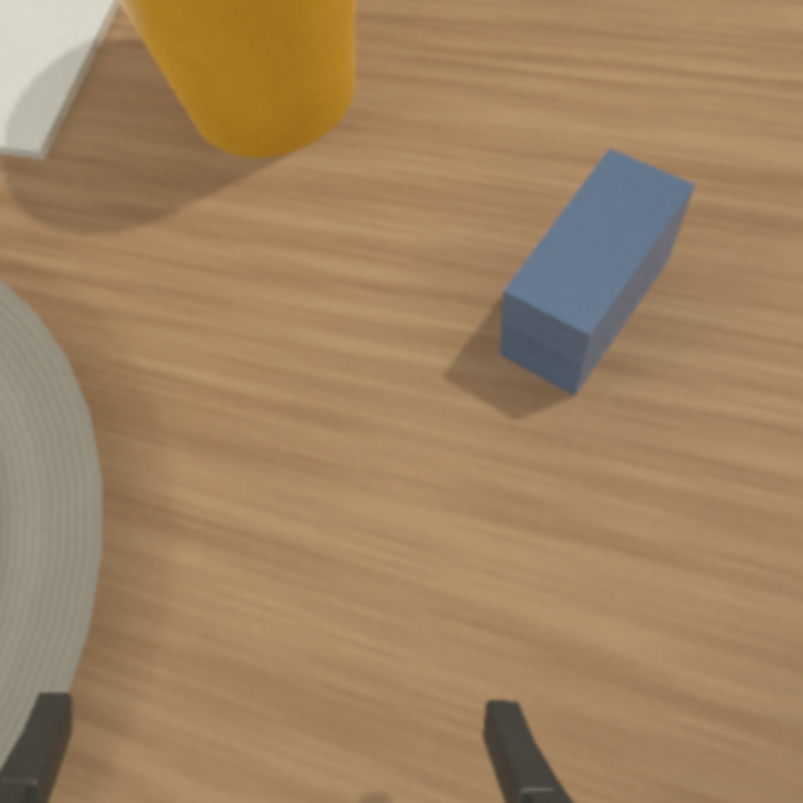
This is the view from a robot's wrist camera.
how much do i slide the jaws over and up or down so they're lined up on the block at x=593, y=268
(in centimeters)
8.2 cm right / 7.2 cm up

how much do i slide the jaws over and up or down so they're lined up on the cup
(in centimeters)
1.1 cm left / 14.0 cm up

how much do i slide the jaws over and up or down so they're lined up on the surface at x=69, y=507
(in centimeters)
5.9 cm left / 0.3 cm up

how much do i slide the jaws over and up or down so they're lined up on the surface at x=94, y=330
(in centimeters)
6.0 cm left / 4.2 cm up

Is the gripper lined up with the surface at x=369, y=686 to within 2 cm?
No

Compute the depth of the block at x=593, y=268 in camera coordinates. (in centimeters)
Approx. 23.4 cm

